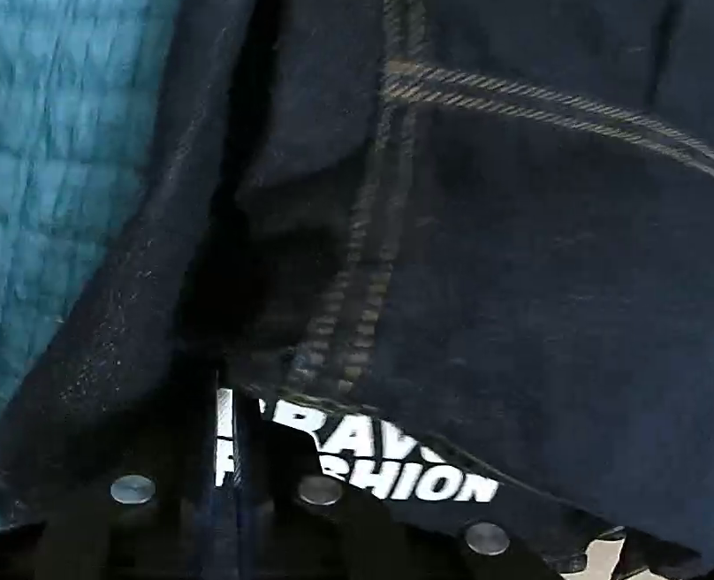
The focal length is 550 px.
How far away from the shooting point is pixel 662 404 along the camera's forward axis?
165 millimetres

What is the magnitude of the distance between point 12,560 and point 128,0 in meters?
0.14

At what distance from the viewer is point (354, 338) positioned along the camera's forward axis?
13.1 centimetres

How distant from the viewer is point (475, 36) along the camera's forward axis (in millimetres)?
131

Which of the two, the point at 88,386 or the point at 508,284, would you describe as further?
the point at 508,284

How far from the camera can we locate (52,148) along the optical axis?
127 mm

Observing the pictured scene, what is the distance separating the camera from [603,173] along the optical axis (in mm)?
147

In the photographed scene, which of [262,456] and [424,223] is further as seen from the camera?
[424,223]

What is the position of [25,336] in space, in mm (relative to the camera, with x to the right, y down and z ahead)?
(-93, 14, 131)

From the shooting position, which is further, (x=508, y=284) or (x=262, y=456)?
(x=508, y=284)

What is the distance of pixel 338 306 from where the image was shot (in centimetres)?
12.8

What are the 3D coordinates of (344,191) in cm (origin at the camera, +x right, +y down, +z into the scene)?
(-0.3, -2.3, 12.7)

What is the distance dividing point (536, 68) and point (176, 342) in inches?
4.72

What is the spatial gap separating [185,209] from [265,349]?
0.04 m

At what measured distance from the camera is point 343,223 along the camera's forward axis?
12.7 cm

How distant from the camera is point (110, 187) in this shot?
0.14m

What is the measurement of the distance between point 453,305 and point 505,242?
22 millimetres

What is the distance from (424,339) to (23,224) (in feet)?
0.37

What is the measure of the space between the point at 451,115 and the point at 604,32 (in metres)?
0.06

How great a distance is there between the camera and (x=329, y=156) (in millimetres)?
126

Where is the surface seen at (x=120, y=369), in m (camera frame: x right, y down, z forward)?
(-0.048, 0.017, 0.103)
